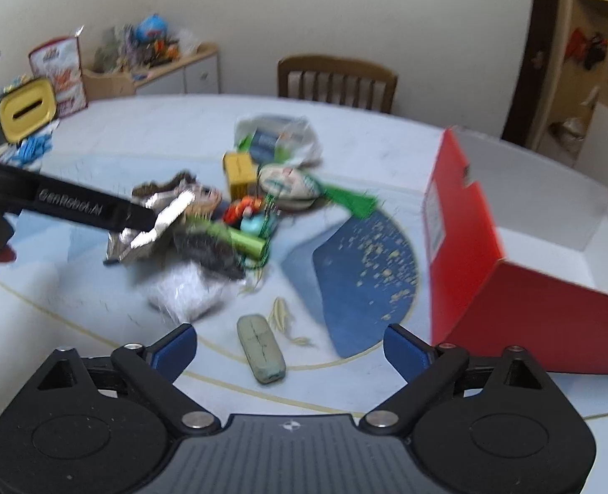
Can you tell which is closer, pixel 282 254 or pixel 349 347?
pixel 349 347

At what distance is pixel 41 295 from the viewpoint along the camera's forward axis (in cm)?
22.7

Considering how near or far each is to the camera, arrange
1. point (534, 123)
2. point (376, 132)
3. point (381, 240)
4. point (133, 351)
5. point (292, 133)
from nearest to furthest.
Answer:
point (133, 351)
point (381, 240)
point (292, 133)
point (376, 132)
point (534, 123)

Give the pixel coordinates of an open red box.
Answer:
(503, 241)

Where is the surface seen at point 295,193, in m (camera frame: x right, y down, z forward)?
(-0.009, -0.054, 0.315)

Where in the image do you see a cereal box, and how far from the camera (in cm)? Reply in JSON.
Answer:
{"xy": [60, 74], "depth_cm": 53.8}

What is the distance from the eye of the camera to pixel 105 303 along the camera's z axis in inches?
9.14

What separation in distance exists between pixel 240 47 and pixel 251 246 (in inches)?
47.48

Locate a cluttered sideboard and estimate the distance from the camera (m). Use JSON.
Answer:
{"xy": [156, 57], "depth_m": 0.926}

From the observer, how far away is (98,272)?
0.257 meters

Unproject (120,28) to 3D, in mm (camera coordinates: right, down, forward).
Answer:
(-695, -855, 834)

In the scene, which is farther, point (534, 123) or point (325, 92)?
point (534, 123)

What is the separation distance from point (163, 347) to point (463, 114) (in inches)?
55.67

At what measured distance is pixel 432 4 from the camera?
0.859 meters

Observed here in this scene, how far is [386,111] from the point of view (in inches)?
42.40

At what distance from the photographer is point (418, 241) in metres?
0.319

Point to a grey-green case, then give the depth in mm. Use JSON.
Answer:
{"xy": [260, 346], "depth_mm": 202}

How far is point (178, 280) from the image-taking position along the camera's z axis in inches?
9.18

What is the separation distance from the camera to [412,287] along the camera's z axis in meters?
0.272

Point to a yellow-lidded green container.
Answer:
[22, 112]

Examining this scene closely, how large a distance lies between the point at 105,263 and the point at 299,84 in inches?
42.13

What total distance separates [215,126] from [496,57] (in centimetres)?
117.8
